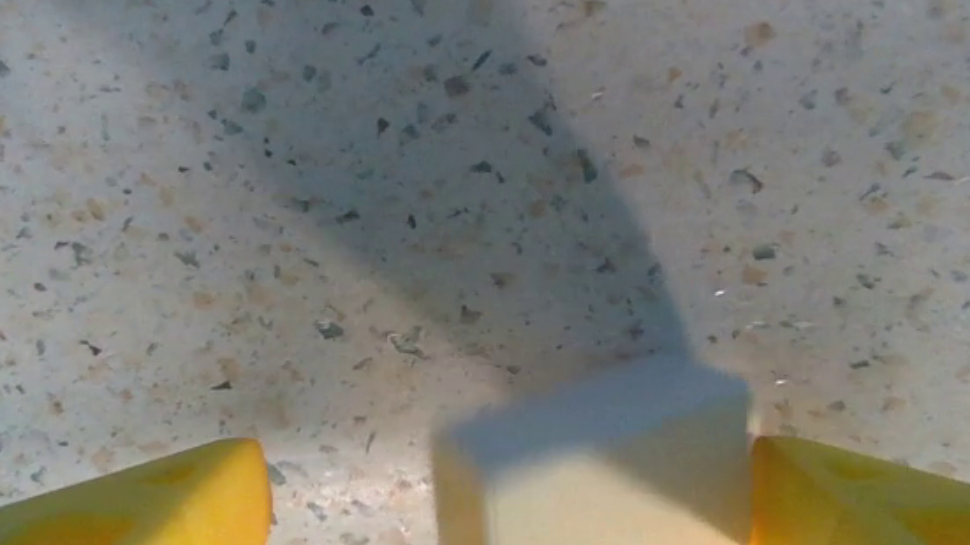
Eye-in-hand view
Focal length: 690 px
what's the side-to-side gap from the fingers to the loose cream brick at (x=599, y=503)
Roughly is fine.

Right: 11 mm.

